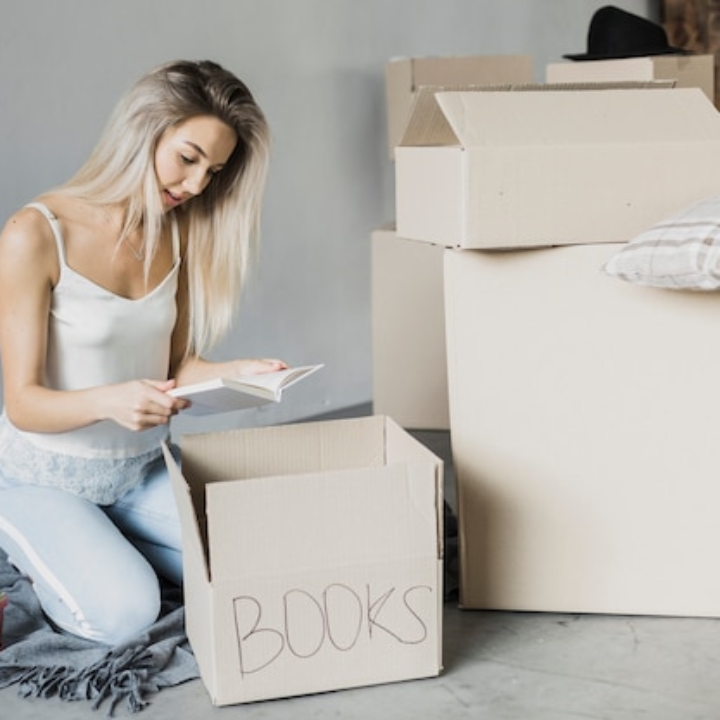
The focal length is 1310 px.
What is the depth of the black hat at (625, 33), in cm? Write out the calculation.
Opposite edges: (563, 57), (680, 48)
Physical span ≈ 35.6 cm
Apparent span = √((680 − 563)² + (57 − 48)²) = 117 px
Distance = focal length × physical span ÷ apparent span = 1310 × 35.6 ÷ 117 = 398.6 cm
